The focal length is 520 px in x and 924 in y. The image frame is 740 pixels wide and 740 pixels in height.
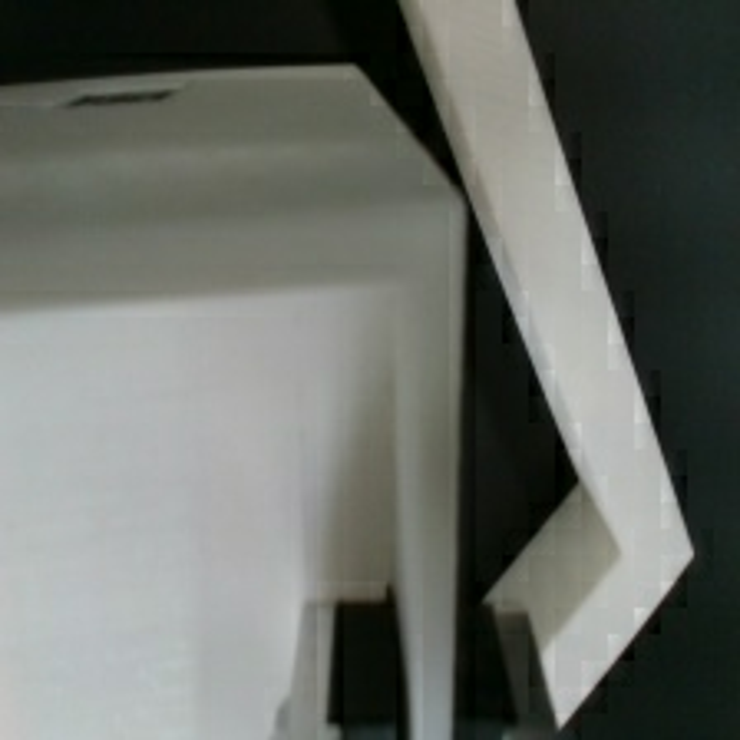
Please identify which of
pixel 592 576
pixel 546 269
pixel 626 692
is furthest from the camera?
pixel 626 692

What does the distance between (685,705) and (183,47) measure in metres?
0.246

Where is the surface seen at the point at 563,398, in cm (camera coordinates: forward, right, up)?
(16.1, 5.8, -0.6)

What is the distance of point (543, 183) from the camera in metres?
0.145

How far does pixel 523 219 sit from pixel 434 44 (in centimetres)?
3.7

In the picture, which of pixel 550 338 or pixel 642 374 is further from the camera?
pixel 642 374

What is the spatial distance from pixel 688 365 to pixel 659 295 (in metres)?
0.022

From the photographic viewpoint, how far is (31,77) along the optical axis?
15.1 cm

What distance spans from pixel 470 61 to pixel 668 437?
124 mm

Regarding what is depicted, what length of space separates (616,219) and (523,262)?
5.3 cm

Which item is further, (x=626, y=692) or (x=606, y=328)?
(x=626, y=692)

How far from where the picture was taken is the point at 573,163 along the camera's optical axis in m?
0.175

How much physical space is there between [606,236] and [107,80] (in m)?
0.162

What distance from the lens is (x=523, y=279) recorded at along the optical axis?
0.151 meters

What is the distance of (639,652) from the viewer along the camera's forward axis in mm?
219

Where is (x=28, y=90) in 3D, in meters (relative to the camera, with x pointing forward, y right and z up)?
(0.148, -0.098, 0.044)

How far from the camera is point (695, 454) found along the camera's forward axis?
20.3cm

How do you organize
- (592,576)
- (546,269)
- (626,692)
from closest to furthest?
1. (546,269)
2. (592,576)
3. (626,692)

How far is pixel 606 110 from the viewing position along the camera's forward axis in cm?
17.3

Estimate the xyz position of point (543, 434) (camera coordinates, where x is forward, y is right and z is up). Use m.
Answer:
(0.194, 0.062, -0.015)

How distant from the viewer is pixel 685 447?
202mm

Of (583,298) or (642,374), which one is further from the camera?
(642,374)

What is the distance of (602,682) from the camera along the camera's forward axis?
21.9 centimetres
